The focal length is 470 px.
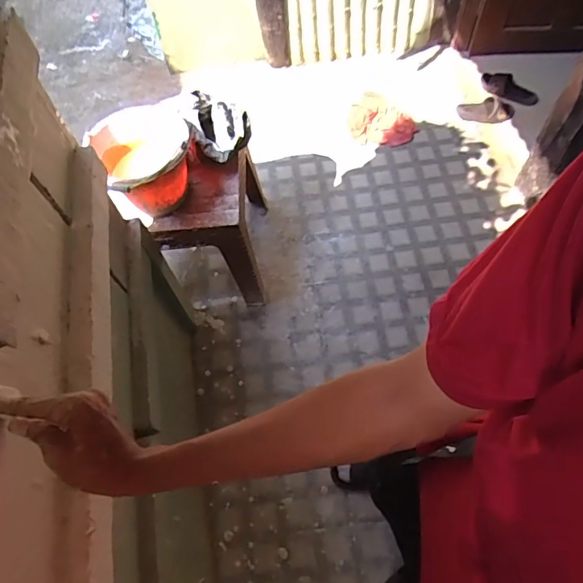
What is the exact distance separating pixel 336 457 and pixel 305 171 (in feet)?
5.275

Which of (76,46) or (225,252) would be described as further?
(76,46)

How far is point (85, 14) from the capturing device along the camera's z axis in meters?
2.292

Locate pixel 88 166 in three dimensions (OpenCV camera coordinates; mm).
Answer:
(-389, -239, 899)

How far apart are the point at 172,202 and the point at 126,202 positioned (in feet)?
0.393

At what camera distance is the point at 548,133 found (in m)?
1.477

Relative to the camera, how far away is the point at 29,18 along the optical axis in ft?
7.368

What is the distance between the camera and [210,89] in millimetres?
2257

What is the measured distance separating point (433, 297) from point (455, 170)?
58.5 centimetres

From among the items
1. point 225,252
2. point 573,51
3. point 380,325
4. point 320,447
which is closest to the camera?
point 320,447

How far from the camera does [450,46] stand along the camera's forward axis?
203.9 centimetres

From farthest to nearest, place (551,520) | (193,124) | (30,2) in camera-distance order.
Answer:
(30,2), (193,124), (551,520)

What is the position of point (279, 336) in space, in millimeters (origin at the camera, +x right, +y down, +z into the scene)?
(-40, 155, 1605)

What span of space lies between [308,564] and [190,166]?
3.796 feet

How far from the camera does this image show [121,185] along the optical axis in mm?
1105

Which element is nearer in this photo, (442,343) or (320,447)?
(442,343)

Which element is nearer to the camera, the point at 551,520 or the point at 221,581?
the point at 551,520

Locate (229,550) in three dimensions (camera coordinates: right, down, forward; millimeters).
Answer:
(-172, 724, 1314)

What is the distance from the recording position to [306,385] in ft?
5.028

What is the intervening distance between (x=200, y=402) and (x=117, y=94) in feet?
4.837

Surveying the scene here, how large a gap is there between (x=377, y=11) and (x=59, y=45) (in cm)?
146.5

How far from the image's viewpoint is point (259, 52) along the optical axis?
2042 millimetres

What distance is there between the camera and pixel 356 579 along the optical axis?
1.262 metres
